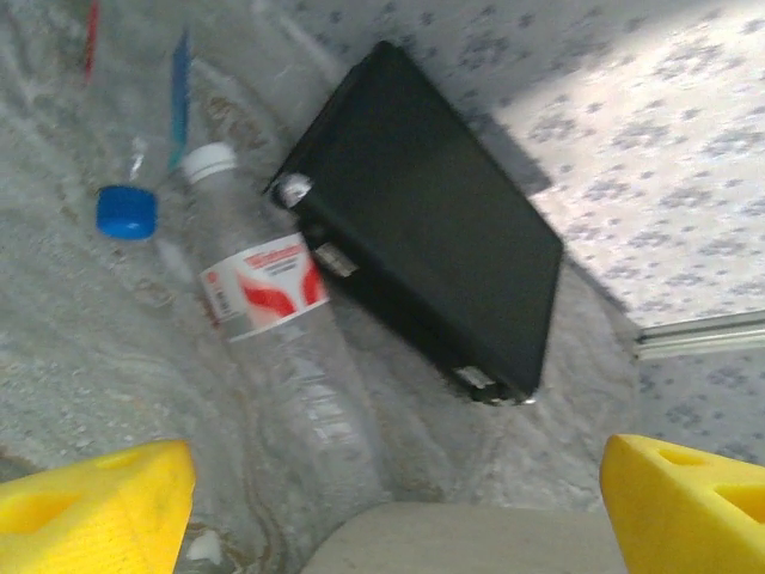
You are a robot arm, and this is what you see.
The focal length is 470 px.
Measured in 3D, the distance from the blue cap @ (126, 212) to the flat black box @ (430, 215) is 22.2 cm.
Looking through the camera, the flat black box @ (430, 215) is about 38.6 cm away.
